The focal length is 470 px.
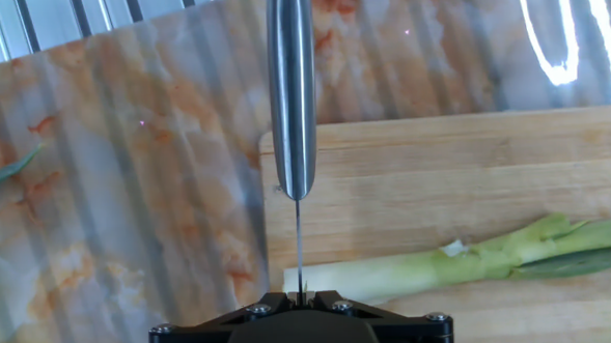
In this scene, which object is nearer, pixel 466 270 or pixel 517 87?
pixel 466 270

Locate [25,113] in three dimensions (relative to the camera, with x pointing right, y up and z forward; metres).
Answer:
(-0.207, 0.043, 0.349)

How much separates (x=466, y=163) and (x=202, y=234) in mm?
200

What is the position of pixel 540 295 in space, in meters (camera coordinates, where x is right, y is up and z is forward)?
(0.169, -0.090, 0.337)

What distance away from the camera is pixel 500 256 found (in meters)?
0.329

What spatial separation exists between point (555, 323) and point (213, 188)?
0.268 m

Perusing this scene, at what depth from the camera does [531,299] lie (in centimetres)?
33.7

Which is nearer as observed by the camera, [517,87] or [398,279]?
[398,279]

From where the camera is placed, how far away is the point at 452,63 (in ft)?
1.163

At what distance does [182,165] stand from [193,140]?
20 millimetres

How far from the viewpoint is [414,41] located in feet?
1.162

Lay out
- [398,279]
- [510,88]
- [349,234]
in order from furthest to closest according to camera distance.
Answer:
1. [510,88]
2. [349,234]
3. [398,279]

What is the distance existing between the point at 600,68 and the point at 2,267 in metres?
0.472

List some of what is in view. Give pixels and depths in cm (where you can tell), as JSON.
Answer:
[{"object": "stalk", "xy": [468, 258], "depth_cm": 32.4}, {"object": "blade", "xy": [299, 243]}]

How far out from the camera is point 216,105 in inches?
13.83

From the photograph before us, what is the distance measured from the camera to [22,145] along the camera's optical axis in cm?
34.9

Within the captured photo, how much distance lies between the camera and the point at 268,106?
1.154 ft

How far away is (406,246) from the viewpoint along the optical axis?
335 mm
